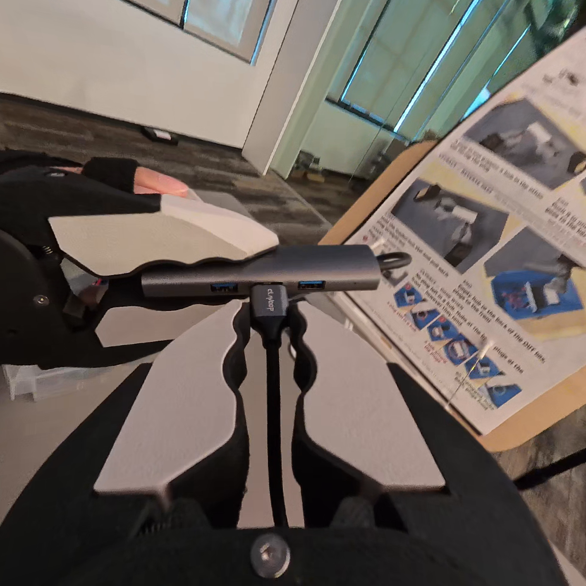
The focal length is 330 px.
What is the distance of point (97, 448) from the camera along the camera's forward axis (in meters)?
0.065

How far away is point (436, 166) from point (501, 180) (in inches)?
2.93

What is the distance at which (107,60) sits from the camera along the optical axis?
2412 millimetres

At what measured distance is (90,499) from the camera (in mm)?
56

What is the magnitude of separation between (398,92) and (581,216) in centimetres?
527.0

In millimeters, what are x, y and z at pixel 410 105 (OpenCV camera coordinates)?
(1679, -2662, 5216)

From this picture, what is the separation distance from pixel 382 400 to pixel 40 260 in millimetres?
138

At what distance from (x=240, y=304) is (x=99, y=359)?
94 millimetres

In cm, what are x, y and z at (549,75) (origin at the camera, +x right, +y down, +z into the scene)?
(30.3, -25.4, 44.2)

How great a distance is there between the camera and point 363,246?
16.5 centimetres

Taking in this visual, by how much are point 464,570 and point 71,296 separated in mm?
170

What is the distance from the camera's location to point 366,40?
3920mm

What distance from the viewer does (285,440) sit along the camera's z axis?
1.337ft

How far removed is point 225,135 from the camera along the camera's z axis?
342.4 centimetres

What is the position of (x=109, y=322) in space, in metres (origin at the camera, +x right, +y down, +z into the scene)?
(-0.086, 0.015, 0.151)

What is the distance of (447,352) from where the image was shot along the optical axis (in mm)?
396

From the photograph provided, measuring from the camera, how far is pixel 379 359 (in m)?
0.096
